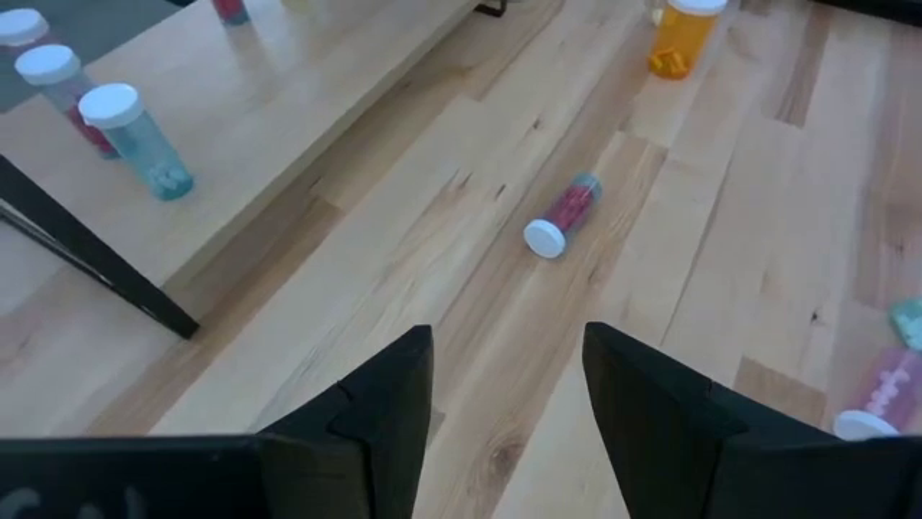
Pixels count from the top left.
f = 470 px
Dragging a cursor across the photo from the right edge to the left edge, which would it pass first, the pink bottle at 888,397 or the red vial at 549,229?
Answer:
the pink bottle
If columns are counted from the image's right edge, is the red vial's column number minus the pink bottle at 888,397's negative or positive?
Answer:
positive
If objects were handed over in order from the top of the image to the bottom, which of the red vial or the pink bottle at 888,397 would be handed over last?
Answer:
the pink bottle
Suppose the image is a map with north at the top. Is the red vial north of the pink bottle at 888,397?
Answer:
yes
